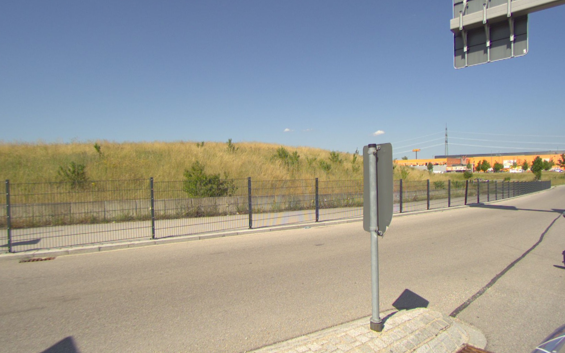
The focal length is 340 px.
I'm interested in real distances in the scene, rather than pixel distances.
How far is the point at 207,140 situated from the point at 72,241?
24.0 m

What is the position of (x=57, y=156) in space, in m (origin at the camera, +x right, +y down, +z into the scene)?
(-11.31, -0.95, 16.87)

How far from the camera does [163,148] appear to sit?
25.0m

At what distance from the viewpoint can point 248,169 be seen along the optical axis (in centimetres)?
2280

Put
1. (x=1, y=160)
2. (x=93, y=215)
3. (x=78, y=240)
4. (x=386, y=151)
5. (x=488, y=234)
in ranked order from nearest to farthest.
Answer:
1. (x=386, y=151)
2. (x=78, y=240)
3. (x=488, y=234)
4. (x=93, y=215)
5. (x=1, y=160)

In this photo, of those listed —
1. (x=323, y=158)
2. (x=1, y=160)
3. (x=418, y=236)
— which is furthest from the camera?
(x=323, y=158)

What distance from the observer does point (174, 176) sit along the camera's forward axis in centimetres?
1916

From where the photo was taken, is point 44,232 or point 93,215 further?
point 93,215

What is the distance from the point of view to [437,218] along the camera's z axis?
41.2ft

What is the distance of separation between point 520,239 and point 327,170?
21.0 metres

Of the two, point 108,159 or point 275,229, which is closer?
point 275,229

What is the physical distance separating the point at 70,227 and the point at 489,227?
12.8m

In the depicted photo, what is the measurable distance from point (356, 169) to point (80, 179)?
948 inches

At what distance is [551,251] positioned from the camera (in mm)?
7229

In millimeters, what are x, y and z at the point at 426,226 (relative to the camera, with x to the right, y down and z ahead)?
(4361, 1453, 10578)

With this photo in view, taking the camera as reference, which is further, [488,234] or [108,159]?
[108,159]

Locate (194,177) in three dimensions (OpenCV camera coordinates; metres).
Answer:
(-3.90, 0.04, 15.03)

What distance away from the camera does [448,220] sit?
12093 mm

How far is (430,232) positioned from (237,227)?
5206 mm

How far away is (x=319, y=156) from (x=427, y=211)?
65.9ft

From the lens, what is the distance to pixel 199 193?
13042 mm

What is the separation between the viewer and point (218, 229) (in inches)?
369

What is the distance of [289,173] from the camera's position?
940 inches
